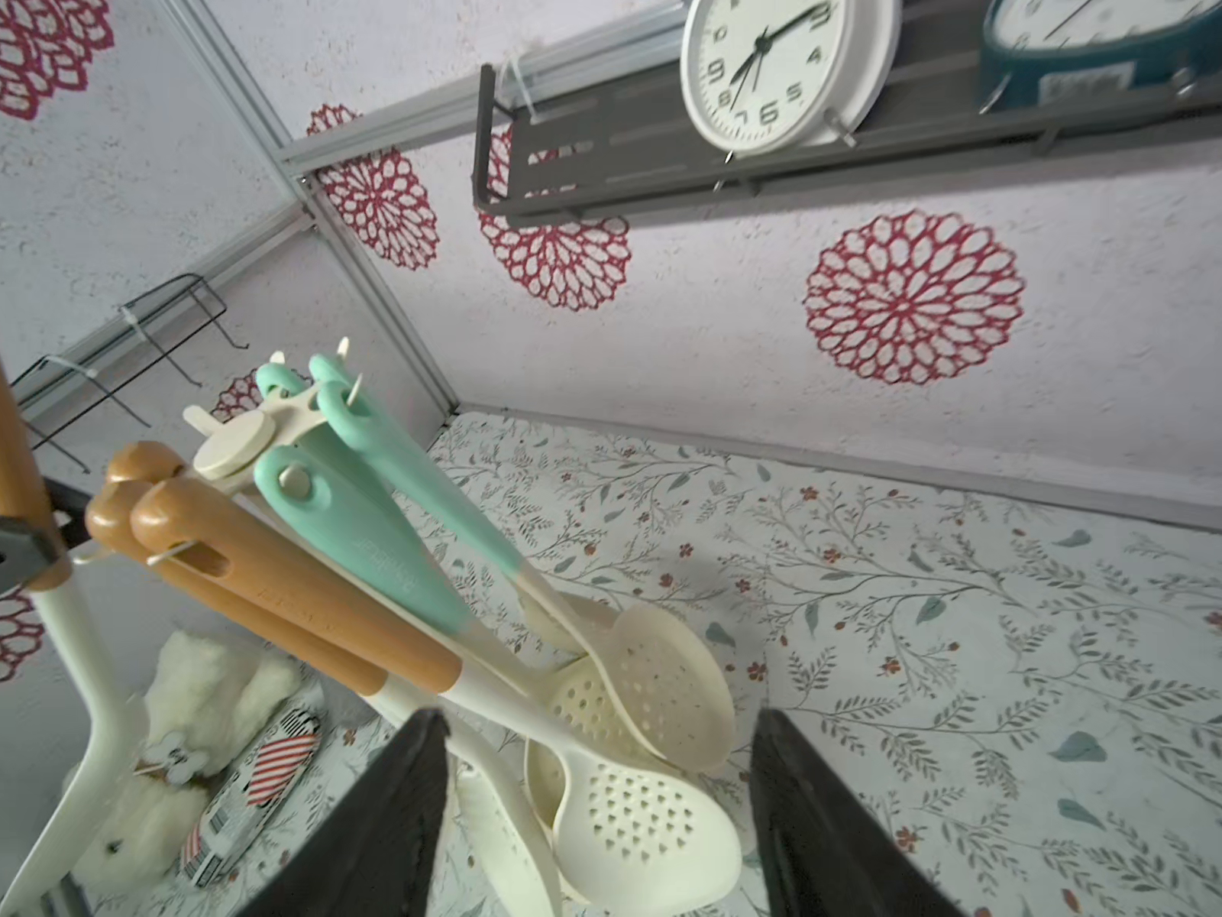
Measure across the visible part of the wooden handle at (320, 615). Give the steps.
True span ≈ 12.2 cm
Endpoints: (145, 495), (433, 692)
Span in the image = √((433 − 145)² + (692 − 495)²) = 349 px
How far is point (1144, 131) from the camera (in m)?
0.247
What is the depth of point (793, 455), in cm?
61.4
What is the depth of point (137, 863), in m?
0.502
